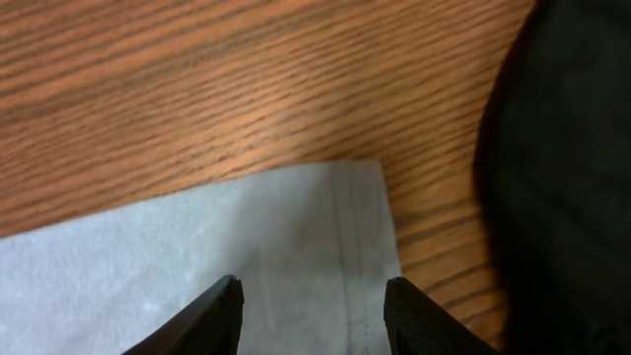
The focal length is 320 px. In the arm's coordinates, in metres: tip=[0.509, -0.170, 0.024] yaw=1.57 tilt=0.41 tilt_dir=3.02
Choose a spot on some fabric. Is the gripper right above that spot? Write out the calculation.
Fabric: at (286, 227)
Spot straight below the gripper: (308, 266)
Offset right in the picture ≈ -0.008 m
Offset up in the picture ≈ 0.015 m
Picture right, in the arm's axes = (cos(yaw), sin(yaw)) = (cos(1.57), sin(1.57)) = (0.001, 1.000)
Picture up, in the arm's axes = (-sin(yaw), cos(yaw)) = (-1.000, 0.001)
Move = offset right * picture right + offset up * picture up = -0.008 * (0.001, 1.000) + 0.015 * (-1.000, 0.001) = (-0.015, -0.008) m
Goal = tip + move = (0.509, -0.170) + (-0.015, -0.008) = (0.494, -0.178) m
Length of the move = sqrt((-0.015)^2 + (-0.008)^2) = 0.017 m
Lined up (within 0.02 m)? 0.017 < 0.02, so yes
